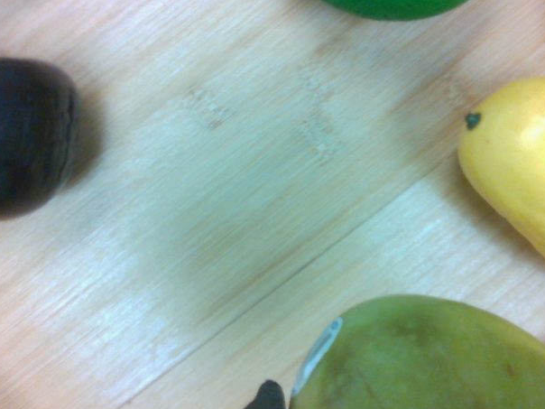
depth from camera for pixel <383, 137> -> 0.210 m
depth from camera for pixel <104, 344> -> 0.206 m
depth from camera for pixel <262, 349> -> 0.210 m
depth from camera for pixel <443, 192> -> 0.212 m
depth from camera for pixel <119, 319> -> 0.206 m
depth from camera for pixel <386, 64> -> 0.209 m
